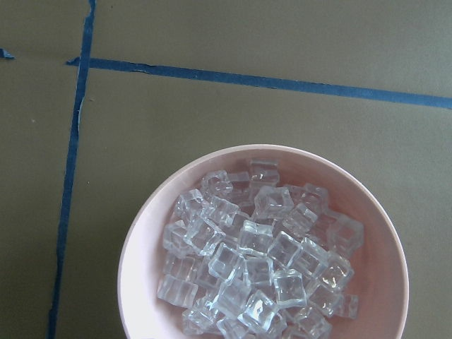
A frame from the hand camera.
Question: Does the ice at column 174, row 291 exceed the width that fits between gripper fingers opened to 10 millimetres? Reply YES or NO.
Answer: YES.

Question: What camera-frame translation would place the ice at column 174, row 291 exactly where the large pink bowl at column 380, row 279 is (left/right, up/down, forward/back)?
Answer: Right 161 millimetres / up 20 millimetres / back 30 millimetres.

